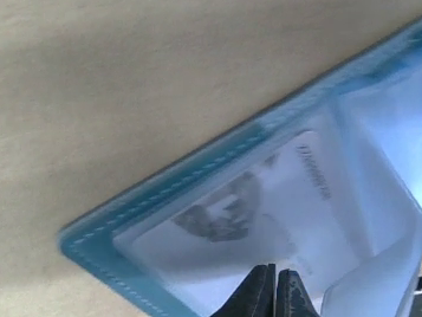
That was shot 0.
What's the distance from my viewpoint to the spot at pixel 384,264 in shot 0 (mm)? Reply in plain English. It's about 139 millimeters away.
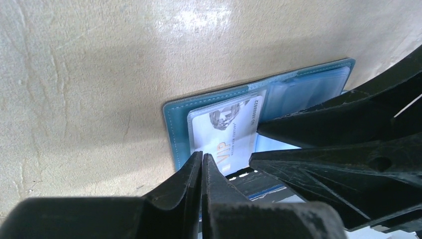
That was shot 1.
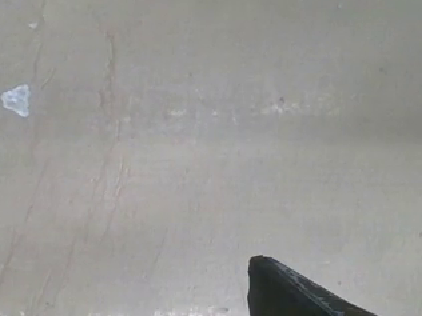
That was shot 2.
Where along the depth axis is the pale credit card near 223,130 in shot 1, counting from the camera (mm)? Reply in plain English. 164 millimeters, roughly.
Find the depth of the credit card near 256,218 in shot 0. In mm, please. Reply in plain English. Close to 139 millimeters.
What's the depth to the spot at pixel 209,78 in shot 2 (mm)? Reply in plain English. Roughly 329 millimeters.
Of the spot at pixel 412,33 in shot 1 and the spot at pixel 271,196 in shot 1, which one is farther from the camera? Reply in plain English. Looks like the spot at pixel 271,196 in shot 1.
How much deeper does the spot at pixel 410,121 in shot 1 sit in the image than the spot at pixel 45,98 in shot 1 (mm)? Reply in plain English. Roughly 28 millimeters farther from the camera.
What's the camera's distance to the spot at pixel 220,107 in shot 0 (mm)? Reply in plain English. I'd say 121 millimeters.
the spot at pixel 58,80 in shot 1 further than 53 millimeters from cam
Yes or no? yes
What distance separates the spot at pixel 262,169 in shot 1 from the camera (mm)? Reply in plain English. That's 157 millimeters.
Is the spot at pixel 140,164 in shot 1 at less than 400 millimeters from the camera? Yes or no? yes
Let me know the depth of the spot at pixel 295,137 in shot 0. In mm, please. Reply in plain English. The spot at pixel 295,137 in shot 0 sits about 127 millimeters away.
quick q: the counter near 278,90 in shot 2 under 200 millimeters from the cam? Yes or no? no
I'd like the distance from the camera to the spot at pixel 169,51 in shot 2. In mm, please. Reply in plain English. Its depth is about 323 millimeters.
